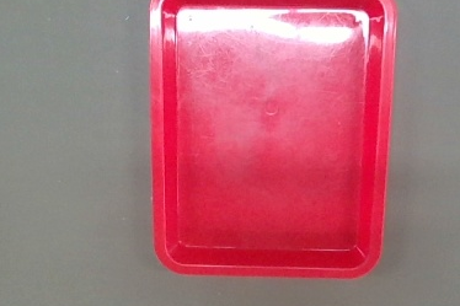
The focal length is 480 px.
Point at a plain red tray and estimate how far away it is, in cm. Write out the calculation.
Pixel: (272, 71)
Edge pixels: (152, 126), (388, 129)
Size in the image = sqrt((388 - 152)^2 + (129 - 126)^2) = 236 px
True size ≈ 26.2 cm
Distance = focal length * true size / size in the image = 480 * 26.2 / 236 = 53.3 cm
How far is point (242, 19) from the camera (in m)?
0.533
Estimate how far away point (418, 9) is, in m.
0.529
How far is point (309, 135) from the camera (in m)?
0.555
